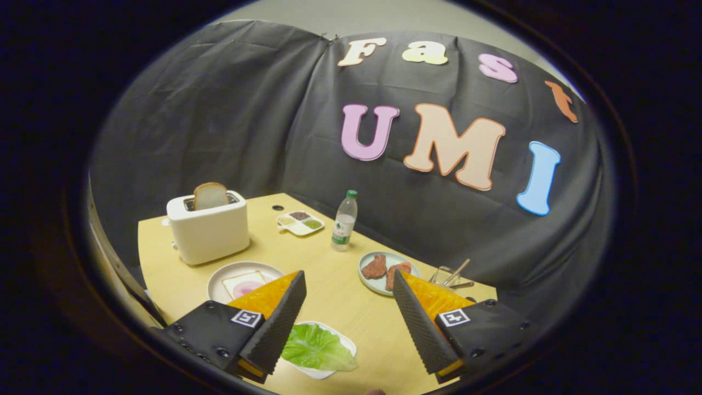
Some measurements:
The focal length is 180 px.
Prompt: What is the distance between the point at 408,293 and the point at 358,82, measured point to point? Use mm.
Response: 969 mm

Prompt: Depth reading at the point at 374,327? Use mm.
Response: 322 mm

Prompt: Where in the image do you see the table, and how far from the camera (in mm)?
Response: 335,291, 421 mm

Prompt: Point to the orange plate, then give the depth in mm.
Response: No orange plate visible

